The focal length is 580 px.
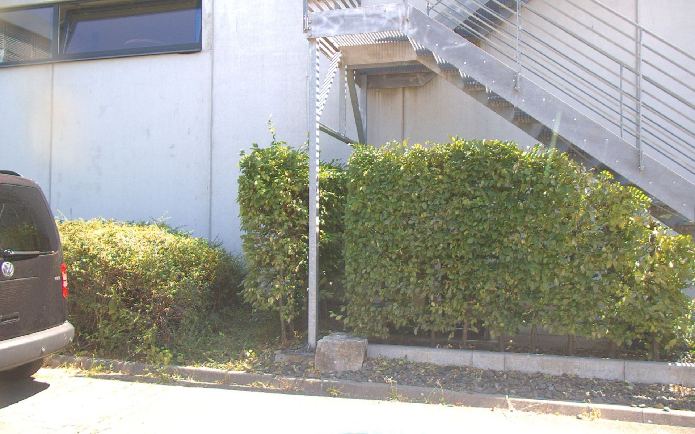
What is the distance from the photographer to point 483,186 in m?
5.32

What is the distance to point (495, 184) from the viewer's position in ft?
17.2

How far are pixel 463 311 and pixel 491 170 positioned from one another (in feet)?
4.13

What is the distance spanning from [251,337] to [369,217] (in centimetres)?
186

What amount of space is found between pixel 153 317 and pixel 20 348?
1.45 meters

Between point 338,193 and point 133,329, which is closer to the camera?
point 133,329

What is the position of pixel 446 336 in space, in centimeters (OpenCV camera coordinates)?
(100, 125, 621)

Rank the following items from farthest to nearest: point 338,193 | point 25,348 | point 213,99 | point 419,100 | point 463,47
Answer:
point 213,99 > point 419,100 > point 338,193 > point 463,47 > point 25,348

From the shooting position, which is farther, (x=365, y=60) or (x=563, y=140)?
(x=365, y=60)

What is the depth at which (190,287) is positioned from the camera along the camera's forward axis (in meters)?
6.11

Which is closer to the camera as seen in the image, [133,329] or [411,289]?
[411,289]

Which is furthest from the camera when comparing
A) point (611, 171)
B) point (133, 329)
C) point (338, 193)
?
point (338, 193)

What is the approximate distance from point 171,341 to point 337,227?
7.02ft

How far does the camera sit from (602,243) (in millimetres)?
5002

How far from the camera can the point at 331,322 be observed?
6816mm

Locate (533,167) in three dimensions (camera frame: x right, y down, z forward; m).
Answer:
(1.57, -0.38, 5.10)

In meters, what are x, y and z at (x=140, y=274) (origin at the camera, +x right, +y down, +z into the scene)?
(-2.21, 0.60, 6.06)

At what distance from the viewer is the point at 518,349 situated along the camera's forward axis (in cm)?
567

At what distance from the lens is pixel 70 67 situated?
9271 millimetres

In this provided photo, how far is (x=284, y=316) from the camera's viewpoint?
23.0 ft

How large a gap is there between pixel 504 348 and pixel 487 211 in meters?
1.38

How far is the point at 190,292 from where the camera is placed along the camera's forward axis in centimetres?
596

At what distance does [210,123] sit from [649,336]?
20.6ft
